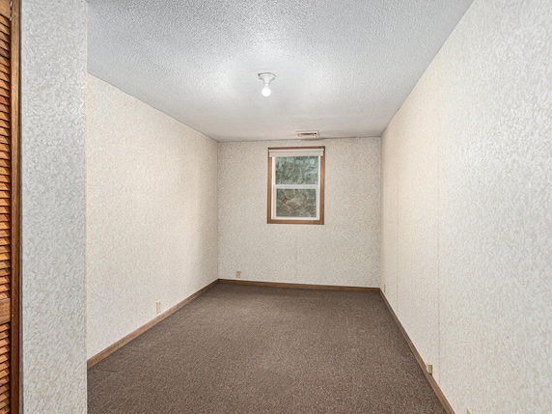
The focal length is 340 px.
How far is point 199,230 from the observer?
17.0 ft

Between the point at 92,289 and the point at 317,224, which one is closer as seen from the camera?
the point at 92,289

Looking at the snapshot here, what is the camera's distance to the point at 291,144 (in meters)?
5.79

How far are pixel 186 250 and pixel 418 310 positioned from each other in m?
3.04

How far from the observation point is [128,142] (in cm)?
342

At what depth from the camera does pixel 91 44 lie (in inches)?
90.4

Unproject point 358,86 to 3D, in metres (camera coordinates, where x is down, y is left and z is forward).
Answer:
(-1.09, -0.74, 3.10)

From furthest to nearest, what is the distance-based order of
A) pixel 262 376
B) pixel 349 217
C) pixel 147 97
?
pixel 349 217 > pixel 147 97 > pixel 262 376

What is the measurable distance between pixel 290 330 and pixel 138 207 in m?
2.12

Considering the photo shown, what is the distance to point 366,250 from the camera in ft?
18.2

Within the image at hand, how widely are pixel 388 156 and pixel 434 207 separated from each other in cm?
233

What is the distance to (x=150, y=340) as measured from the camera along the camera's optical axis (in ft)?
11.3

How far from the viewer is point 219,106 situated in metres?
3.77

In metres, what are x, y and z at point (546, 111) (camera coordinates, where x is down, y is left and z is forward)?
(-0.33, -0.94, 1.20)

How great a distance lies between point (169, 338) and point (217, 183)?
9.91ft

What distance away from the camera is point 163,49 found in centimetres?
237

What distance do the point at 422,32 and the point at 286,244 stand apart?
4.13 meters

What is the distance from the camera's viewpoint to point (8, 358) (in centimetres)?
141

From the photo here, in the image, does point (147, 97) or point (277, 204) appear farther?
point (277, 204)

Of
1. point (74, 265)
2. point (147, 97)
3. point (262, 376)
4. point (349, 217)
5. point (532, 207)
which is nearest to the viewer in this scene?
point (532, 207)

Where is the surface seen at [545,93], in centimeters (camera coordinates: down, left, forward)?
(-40, -94, 121)

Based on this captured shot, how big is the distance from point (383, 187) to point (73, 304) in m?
4.38

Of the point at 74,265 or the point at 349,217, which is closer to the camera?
the point at 74,265
